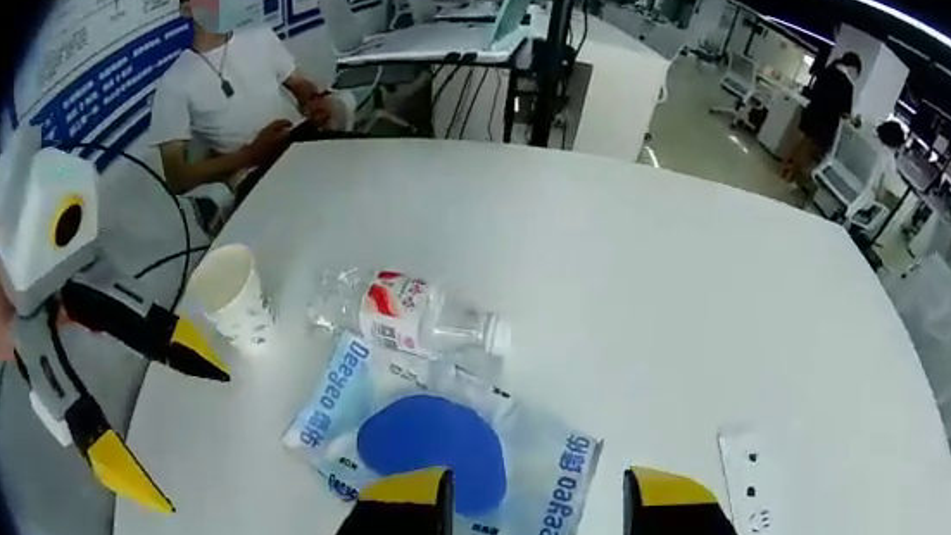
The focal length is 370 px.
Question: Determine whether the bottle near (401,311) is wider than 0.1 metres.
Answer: No.

